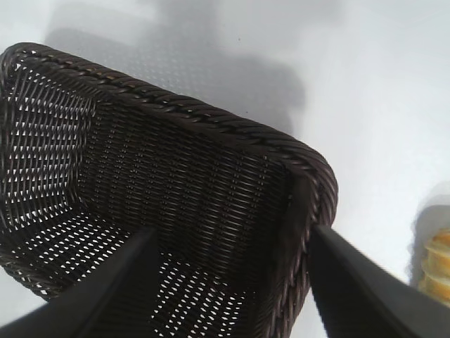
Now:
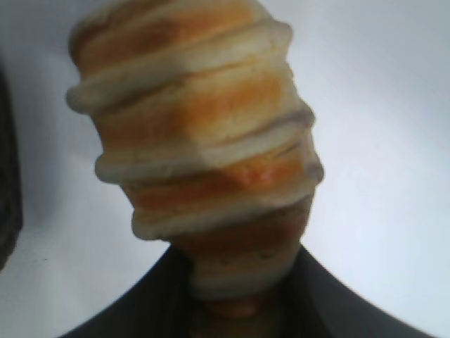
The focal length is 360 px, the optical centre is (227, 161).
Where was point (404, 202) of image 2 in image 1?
out of view
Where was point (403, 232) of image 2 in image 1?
out of view
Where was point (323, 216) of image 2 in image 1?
out of view
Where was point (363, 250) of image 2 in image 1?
out of view
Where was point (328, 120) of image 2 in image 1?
out of view
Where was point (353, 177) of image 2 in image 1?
out of view
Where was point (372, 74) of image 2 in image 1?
out of view
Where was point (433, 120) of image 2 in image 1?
out of view
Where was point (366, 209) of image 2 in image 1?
out of view
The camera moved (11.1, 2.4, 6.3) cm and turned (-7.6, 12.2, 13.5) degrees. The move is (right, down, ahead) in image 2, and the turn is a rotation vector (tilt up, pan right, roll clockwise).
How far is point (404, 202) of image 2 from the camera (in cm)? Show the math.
Same point in image 1: out of view, so can't triangulate
Estimated depth ≈ 27.8 cm
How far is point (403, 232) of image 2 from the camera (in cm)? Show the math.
Same point in image 1: out of view, so can't triangulate
Estimated depth ≈ 28.2 cm
